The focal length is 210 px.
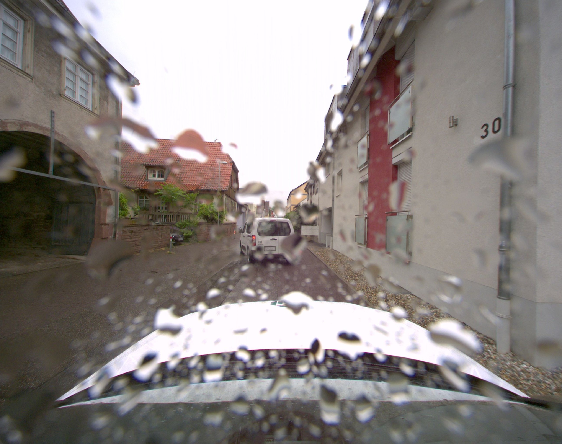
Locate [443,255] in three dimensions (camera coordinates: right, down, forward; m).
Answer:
(2.80, 0.60, 3.71)

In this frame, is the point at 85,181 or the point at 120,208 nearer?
the point at 85,181

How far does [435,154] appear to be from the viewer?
4010mm

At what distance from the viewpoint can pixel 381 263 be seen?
20.2 ft

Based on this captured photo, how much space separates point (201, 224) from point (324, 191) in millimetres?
9408

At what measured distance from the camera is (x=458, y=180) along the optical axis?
11.2 feet

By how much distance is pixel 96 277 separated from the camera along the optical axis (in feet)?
17.4

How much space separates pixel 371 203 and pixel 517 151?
14.5ft

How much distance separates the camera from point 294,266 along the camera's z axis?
769 centimetres

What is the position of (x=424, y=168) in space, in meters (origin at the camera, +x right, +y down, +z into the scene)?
(2.85, -1.05, 4.30)

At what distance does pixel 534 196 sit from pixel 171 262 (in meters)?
8.95

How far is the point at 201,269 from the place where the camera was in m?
6.95

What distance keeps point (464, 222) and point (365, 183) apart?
4889mm

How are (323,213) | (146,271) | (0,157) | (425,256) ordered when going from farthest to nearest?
(323,213)
(0,157)
(146,271)
(425,256)

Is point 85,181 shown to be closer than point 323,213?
Yes

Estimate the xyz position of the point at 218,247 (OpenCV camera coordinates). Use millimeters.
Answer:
(-4059, 1585, 12754)

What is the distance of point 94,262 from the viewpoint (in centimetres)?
728

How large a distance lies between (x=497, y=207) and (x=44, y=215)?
1272cm

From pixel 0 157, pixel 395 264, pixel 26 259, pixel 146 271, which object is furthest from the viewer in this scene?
pixel 0 157

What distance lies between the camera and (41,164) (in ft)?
25.6

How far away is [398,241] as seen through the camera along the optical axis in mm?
5017

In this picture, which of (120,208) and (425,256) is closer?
(425,256)

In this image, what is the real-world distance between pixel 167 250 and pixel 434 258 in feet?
35.9
